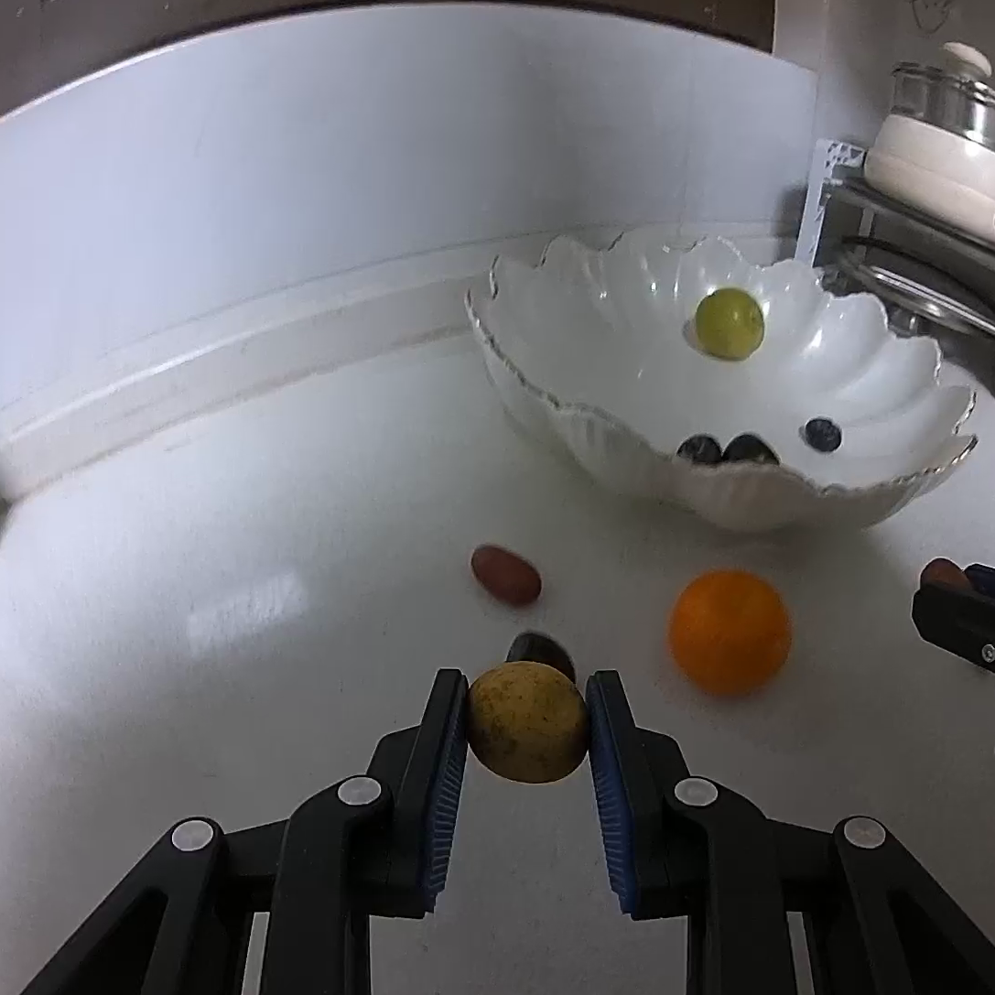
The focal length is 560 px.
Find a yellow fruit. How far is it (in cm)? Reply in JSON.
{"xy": [529, 720], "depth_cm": 10.3}
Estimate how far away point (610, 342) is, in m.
0.347
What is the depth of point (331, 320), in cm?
33.9
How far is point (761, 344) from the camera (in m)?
0.340
